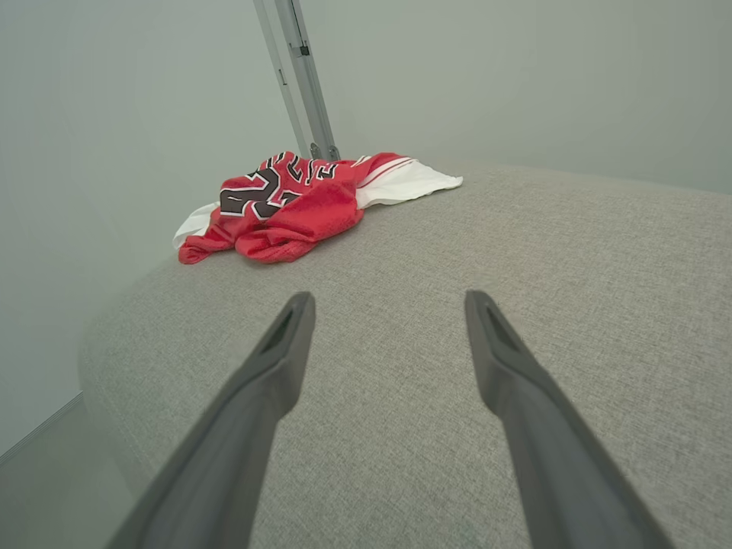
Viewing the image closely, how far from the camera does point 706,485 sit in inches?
6.08

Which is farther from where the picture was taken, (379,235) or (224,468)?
(379,235)

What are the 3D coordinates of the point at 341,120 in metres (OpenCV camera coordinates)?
(-0.065, -0.423, 1.029)

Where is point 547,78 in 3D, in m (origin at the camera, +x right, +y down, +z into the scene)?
(0.315, -0.341, 0.637)

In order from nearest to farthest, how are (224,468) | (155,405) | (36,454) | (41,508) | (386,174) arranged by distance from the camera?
(224,468)
(155,405)
(386,174)
(41,508)
(36,454)

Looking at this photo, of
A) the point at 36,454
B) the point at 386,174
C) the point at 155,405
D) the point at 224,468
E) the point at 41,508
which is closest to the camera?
the point at 224,468

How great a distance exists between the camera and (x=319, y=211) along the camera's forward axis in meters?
0.377

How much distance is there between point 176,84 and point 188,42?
86 millimetres

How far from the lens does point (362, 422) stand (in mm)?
226

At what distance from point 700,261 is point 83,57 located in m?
0.855

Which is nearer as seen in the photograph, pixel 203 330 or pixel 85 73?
pixel 203 330

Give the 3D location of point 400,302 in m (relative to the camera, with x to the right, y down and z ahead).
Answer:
(0.027, 0.022, 0.290)

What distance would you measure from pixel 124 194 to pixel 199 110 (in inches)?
8.98

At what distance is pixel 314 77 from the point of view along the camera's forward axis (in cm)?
99.1

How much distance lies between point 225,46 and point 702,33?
828mm

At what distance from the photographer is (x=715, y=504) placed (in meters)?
0.149

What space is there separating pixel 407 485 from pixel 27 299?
2.378 ft

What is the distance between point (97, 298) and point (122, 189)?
0.682 ft

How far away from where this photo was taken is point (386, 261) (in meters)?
0.336

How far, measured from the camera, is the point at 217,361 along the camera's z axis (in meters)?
0.300

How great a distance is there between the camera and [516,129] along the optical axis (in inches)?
28.43

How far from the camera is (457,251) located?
1.061 feet

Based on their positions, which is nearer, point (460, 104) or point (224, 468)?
point (224, 468)
